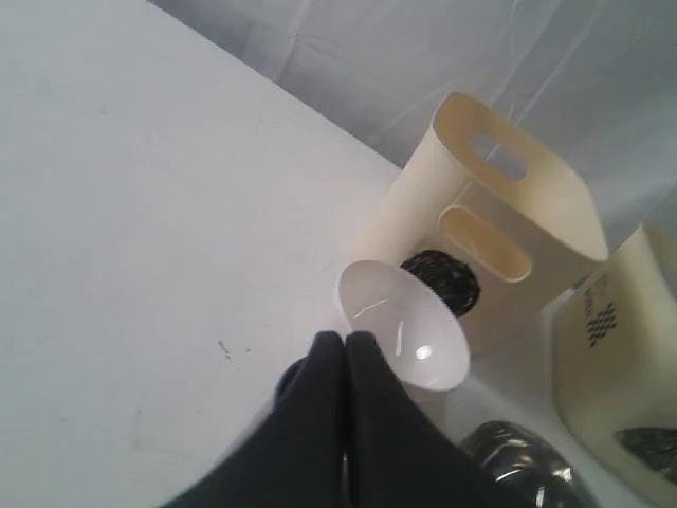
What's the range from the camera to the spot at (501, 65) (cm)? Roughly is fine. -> Its depth is about 70 cm.
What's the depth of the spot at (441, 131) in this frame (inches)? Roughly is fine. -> The depth is 23 in.
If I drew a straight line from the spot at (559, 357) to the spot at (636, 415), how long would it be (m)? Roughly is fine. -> My estimate is 0.12 m.
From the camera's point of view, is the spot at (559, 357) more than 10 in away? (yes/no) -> Yes
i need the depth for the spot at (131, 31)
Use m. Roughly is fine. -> Maybe 0.64 m.
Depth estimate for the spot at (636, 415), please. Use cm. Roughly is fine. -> It's about 44 cm away.
